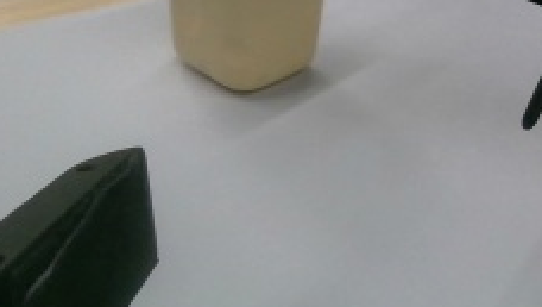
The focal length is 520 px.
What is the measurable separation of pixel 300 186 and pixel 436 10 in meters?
0.306

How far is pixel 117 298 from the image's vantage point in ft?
0.271

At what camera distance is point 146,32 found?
41.1 cm

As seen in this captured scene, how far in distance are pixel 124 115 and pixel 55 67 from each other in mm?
74

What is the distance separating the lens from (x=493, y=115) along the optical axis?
0.352m

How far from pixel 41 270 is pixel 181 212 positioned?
198 millimetres

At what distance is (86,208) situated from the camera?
0.248 ft

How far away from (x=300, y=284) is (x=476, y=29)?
1.143ft

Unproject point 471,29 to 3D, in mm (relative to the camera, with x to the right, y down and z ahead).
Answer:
(192, -118, 469)

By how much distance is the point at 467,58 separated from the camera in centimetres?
42.1

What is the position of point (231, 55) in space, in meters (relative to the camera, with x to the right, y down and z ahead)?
(-0.024, -0.062, 0.329)

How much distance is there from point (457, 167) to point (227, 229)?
0.146 m

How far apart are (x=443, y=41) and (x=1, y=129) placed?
342mm

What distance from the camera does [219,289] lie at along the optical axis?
0.229 metres

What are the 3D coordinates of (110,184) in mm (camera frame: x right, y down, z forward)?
(-24, 5, 81)

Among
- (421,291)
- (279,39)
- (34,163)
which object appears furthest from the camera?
(279,39)

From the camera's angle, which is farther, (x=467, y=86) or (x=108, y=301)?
(x=467, y=86)

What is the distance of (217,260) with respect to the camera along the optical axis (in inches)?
9.48

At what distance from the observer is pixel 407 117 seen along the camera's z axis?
34.3cm

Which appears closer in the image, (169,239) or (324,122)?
(169,239)

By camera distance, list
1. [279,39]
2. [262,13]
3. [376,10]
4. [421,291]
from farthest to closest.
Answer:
[376,10] > [279,39] > [262,13] > [421,291]

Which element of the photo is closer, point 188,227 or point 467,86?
point 188,227

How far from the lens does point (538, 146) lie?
12.85 inches
